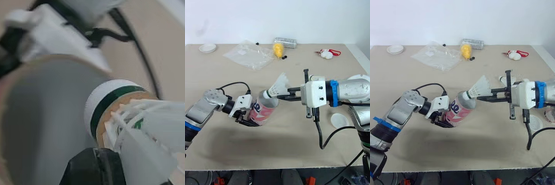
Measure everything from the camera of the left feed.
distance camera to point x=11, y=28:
23.1 cm
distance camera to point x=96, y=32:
26.8 cm
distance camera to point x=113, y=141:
9.1 cm
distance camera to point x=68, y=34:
23.4 cm
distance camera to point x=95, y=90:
12.2 cm
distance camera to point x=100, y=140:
10.0 cm
